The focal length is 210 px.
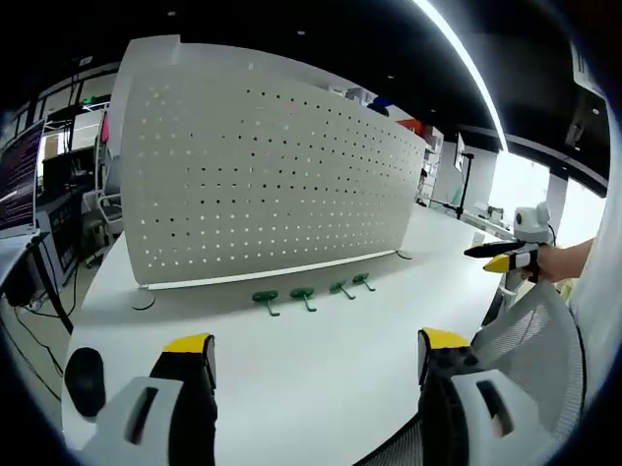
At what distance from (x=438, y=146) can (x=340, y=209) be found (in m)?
4.85

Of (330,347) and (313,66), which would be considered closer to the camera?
(330,347)

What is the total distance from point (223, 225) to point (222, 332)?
17.1 cm

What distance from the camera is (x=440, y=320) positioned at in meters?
0.33

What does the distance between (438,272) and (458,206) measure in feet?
6.00

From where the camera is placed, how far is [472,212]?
10.154ft

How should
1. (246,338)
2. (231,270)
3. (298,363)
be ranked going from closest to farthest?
(298,363), (246,338), (231,270)

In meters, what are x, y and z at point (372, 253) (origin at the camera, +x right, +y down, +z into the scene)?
(0.174, 0.057, 0.570)

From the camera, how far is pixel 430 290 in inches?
17.14

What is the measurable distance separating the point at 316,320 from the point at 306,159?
10.82 inches

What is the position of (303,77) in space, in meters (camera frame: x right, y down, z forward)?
(-0.118, -2.275, 2.413)

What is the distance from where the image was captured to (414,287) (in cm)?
44.2

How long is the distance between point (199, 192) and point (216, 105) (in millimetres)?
136

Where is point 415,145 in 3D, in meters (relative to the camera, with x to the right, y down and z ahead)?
(0.298, -0.251, 0.505)

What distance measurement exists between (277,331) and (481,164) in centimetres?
587.6

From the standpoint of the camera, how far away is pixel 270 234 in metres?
0.38

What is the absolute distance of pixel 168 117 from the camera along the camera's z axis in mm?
212

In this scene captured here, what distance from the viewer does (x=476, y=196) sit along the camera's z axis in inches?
153.57

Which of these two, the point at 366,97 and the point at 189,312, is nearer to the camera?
the point at 189,312

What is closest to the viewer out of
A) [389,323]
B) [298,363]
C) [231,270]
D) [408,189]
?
[298,363]

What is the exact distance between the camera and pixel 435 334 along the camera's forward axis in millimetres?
88

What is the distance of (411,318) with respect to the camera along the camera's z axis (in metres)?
0.34

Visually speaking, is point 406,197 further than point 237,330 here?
Yes
